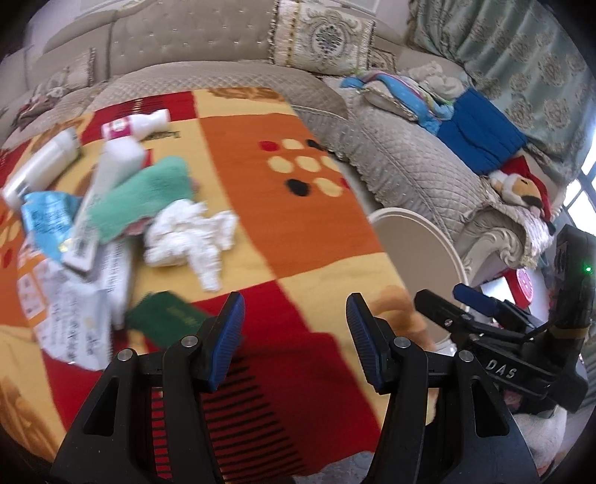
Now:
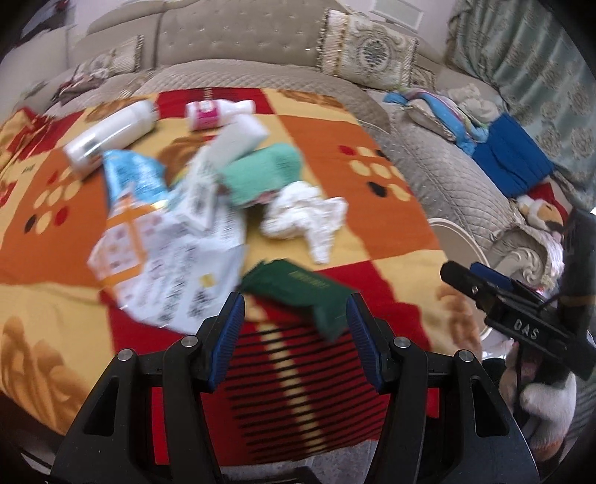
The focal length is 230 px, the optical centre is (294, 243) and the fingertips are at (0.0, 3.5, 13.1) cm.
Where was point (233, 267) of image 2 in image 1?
[104, 310]
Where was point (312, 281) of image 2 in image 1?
[186, 318]
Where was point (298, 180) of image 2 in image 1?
[180, 198]
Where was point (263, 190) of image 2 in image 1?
[130, 222]
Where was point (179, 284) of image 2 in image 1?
[74, 326]
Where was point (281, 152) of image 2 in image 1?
[158, 170]
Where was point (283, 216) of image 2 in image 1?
[161, 244]
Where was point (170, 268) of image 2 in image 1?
[65, 312]
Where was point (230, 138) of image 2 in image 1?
[105, 168]
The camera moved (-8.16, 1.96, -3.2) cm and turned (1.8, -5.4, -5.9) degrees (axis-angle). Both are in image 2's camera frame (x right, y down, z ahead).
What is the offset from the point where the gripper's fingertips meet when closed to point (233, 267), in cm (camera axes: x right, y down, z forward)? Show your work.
In image 1: (104, 310)
Lens distortion: too large to triangulate
Depth ≈ 15.3 cm
Right of the camera ≈ -4.2 cm
Down from the camera ≈ 1.7 cm
Offset = (right, down, depth) − fingertips = (-4.2, 1.7, 15.3) − (0.0, 3.5, 13.1) = (-4.2, -1.8, 2.2) cm
Between the fingers? no
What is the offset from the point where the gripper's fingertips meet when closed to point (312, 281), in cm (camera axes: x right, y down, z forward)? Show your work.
In image 1: (186, 318)
Lens distortion: too large to triangulate
Depth ≈ 17.9 cm
Right of the camera = (x − centre x) × depth / focal length = (312 − 294) × 17.9 / 230 = 1.4 cm
Down from the camera = (y − centre y) × depth / focal length = (281 − 243) × 17.9 / 230 = 3.0 cm
Offset = (right, down, depth) − fingertips = (1.4, 3.0, 17.9) − (0.0, 3.5, 13.1) = (1.4, -0.5, 4.8) cm
Between the fingers? no
